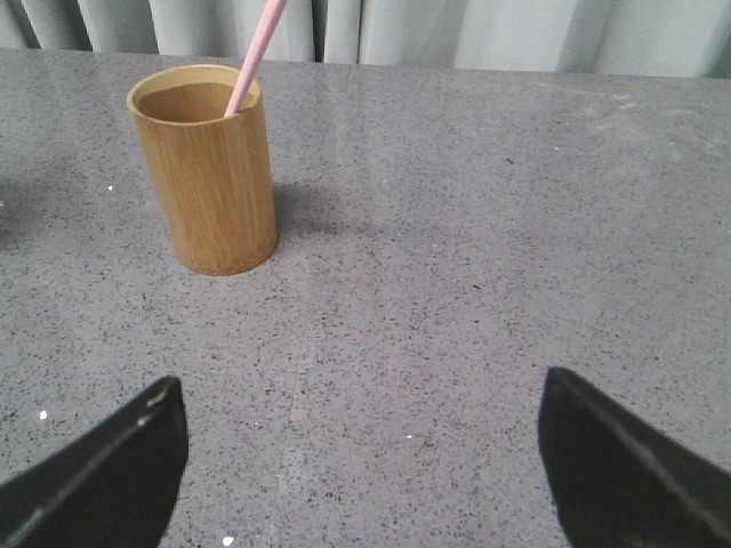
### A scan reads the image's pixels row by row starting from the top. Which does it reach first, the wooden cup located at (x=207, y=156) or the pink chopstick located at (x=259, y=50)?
the pink chopstick

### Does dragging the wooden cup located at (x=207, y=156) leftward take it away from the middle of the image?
yes

